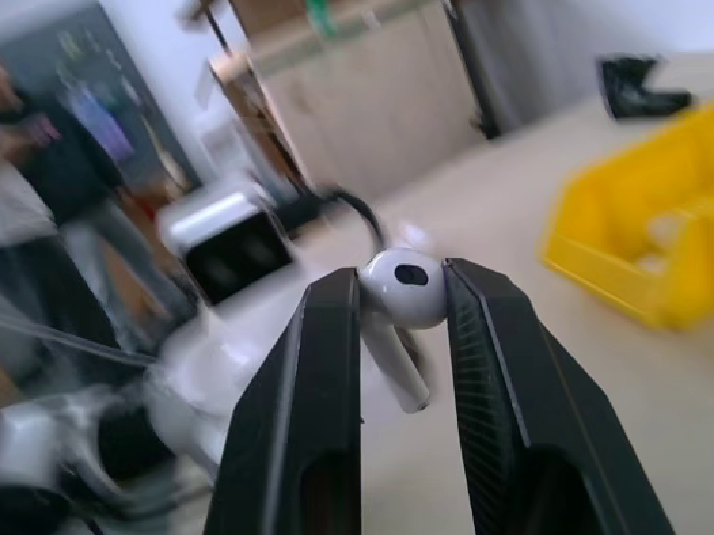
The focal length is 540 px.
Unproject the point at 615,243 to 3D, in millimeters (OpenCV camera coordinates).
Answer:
(191, -18, 387)

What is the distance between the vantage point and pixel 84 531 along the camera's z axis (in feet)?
1.149

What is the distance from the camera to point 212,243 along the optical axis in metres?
0.206

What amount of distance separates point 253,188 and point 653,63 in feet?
1.969

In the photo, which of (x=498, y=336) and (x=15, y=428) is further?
(x=15, y=428)

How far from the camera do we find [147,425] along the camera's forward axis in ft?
1.077

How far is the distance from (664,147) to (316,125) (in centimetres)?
75.1

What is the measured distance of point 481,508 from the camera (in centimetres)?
7.2

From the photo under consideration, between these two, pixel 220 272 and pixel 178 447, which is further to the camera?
pixel 178 447

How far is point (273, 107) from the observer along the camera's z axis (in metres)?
1.022

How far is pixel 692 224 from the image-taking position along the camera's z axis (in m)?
0.275

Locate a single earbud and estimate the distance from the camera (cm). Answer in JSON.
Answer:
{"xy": [402, 291], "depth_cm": 9.9}

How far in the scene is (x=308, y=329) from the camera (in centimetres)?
7.4

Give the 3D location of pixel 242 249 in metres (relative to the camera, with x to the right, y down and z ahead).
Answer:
(-0.045, -0.007, 0.211)

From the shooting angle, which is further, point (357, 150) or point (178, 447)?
point (357, 150)

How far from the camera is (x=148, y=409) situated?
32.7cm

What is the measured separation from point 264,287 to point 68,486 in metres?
0.203

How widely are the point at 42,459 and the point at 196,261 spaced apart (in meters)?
0.203
